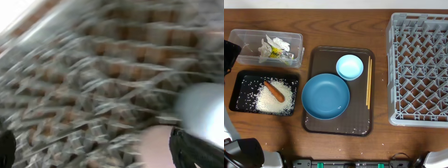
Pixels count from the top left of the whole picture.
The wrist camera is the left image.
Is the rack at <81, 86> less than 100 mm from where the fingers end? Answer: Nope
